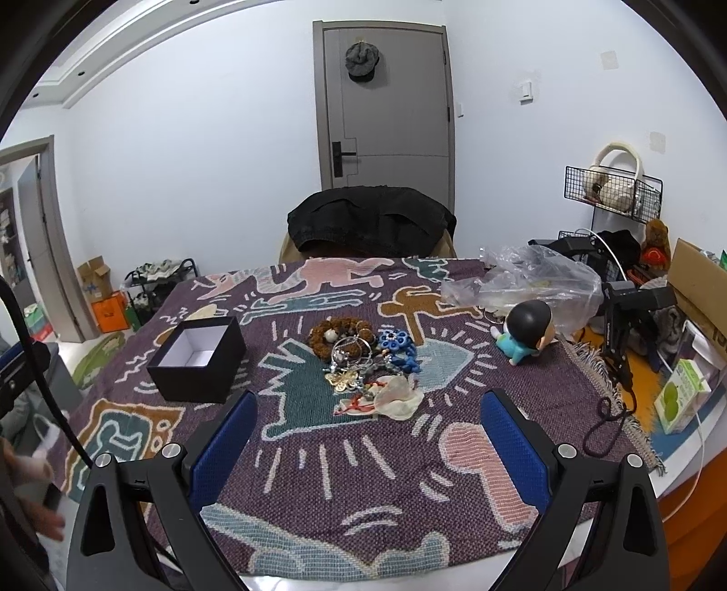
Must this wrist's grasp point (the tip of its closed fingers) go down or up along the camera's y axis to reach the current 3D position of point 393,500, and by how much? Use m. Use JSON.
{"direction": "down", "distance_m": 0.121}

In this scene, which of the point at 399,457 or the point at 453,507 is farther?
the point at 399,457

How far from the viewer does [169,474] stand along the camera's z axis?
0.171ft

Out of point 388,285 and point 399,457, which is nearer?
point 399,457

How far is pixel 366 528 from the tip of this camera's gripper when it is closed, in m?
0.14

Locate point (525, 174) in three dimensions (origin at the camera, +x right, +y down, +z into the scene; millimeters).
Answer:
(652, -577, 928)

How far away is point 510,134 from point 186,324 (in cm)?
135.3

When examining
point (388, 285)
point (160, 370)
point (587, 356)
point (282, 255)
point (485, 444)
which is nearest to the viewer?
point (485, 444)

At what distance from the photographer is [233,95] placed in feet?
4.04

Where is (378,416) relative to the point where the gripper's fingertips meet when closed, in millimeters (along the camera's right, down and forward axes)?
(9, 70, 147)

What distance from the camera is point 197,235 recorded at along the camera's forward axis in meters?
1.67

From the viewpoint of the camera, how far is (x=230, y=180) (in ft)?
5.01

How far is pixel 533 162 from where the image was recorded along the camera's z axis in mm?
853

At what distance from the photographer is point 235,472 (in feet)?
0.72

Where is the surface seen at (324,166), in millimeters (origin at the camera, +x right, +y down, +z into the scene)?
(-274, -918, 1566)

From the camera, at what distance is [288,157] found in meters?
1.52

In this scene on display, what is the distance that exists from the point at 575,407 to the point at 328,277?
52.2cm

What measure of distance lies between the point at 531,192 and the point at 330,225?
2.692ft

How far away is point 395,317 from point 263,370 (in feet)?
0.73

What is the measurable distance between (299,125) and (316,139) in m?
0.15

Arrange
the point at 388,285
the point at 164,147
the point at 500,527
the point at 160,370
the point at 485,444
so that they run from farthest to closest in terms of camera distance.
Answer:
the point at 164,147 > the point at 388,285 > the point at 160,370 > the point at 485,444 > the point at 500,527

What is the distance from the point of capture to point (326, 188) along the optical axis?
1641 millimetres

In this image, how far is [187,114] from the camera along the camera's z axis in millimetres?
1223

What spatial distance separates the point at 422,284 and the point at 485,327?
6.96 inches

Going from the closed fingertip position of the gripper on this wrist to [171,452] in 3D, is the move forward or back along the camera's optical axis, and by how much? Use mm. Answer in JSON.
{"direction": "back", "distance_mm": 68}

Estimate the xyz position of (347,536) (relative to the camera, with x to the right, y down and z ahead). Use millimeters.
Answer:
(-16, 178, 171)

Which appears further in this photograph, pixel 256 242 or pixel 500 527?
pixel 256 242
